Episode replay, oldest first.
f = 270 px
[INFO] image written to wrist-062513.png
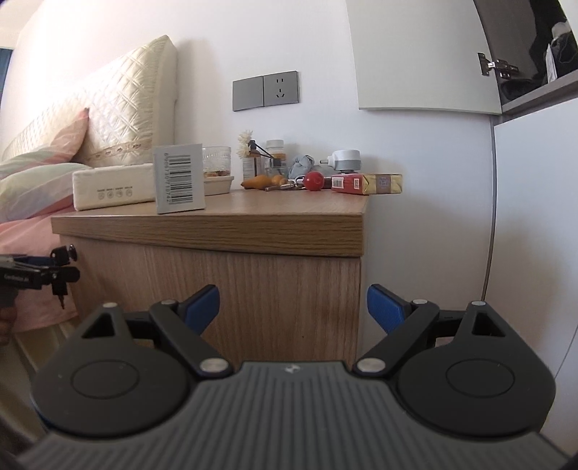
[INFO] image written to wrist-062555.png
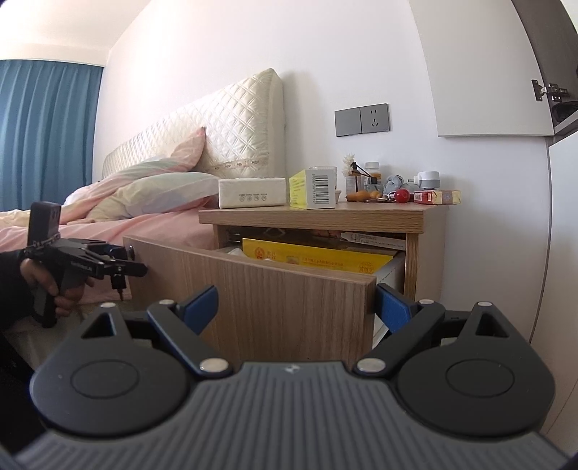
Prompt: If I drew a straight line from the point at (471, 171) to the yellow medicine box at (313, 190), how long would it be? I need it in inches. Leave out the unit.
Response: 20.3

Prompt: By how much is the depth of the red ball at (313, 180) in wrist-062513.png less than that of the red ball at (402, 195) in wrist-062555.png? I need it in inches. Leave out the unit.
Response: 4.2

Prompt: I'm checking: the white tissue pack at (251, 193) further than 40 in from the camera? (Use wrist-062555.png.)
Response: No

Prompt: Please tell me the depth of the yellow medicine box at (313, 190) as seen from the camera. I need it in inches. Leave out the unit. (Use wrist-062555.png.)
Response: 13.4

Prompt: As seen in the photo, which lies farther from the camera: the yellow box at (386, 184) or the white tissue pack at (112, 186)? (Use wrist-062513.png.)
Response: white tissue pack

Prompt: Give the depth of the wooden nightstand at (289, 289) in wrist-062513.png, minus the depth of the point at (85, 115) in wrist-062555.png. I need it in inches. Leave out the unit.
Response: -82.2

